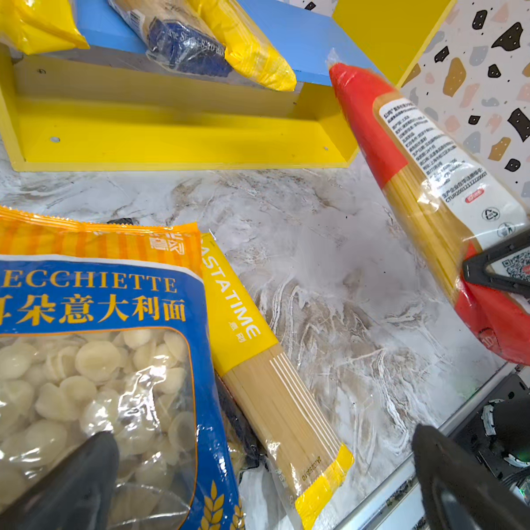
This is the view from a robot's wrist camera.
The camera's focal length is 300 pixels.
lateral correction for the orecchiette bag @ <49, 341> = left
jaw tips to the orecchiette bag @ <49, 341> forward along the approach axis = 2.7 inches
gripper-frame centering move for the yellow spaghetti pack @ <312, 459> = right: 1.6 inches / down: 5.9 inches
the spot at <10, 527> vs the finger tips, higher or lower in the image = lower
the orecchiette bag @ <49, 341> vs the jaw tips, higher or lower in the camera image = higher
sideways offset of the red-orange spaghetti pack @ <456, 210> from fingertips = right: 5.7 inches
